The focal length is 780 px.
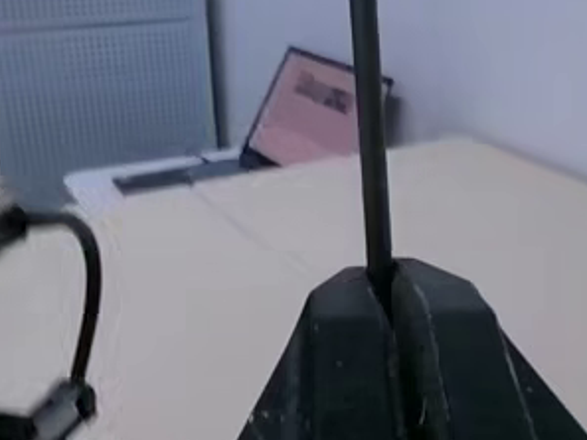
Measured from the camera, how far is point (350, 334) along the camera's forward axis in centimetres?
7.6

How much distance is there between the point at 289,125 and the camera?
1210mm

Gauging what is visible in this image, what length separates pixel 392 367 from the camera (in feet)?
0.236

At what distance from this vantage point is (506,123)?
34.78 inches

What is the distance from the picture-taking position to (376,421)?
0.214 feet

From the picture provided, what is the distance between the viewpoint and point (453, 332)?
0.075 metres

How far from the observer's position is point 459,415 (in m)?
0.065

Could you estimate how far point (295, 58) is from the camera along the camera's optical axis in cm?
122.5

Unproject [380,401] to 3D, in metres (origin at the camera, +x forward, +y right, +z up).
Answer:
(0.067, 0.008, -0.016)

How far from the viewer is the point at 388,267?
0.095 m
